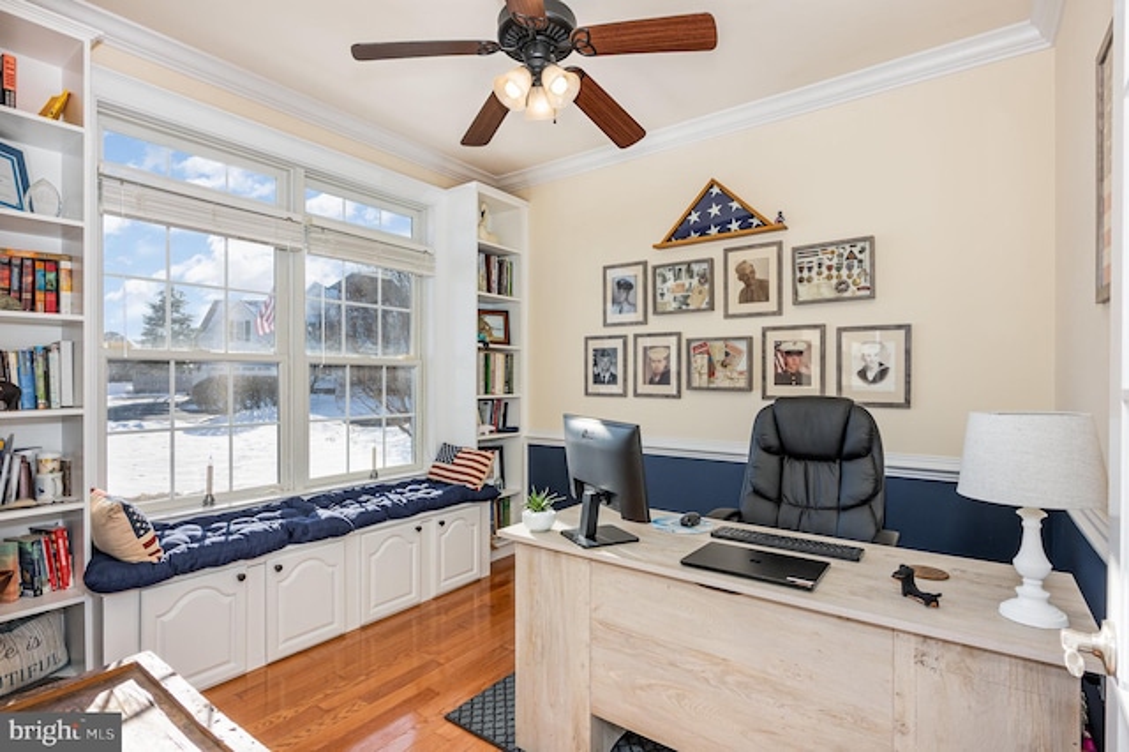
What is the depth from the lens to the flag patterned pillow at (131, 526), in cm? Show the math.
Edge pixels: (89, 517), (163, 550)
Physical size across the view ~ 30.7 cm
Apparent size = sqrt((163 - 89)**2 + (550 - 517)**2) = 81 px
Focal length ~ 570 px
Depth = focal length * physical size / apparent size = 570 * 30.7 / 81 = 216.0 cm
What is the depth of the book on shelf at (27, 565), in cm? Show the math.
Edge pixels: (23, 535), (36, 596)
Physical size across the view ~ 23.1 cm
Apparent size = sqrt((36 - 23)**2 + (596 - 535)**2) = 62 px
Depth = focal length * physical size / apparent size = 570 * 23.1 / 62 = 212.4 cm
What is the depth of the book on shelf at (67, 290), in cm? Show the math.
Edge pixels: (66, 259), (66, 314)
Physical size across the view ~ 20.8 cm
Apparent size = 314 - 259 = 55 px
Depth = focal length * physical size / apparent size = 570 * 20.8 / 55 = 215.6 cm
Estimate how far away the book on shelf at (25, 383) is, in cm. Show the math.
Edge pixels: (23, 349), (28, 409)
Physical size across the view ~ 22.1 cm
Apparent size = sqrt((28 - 23)**2 + (409 - 349)**2) = 60 px
Depth = focal length * physical size / apparent size = 570 * 22.1 / 60 = 209.9 cm
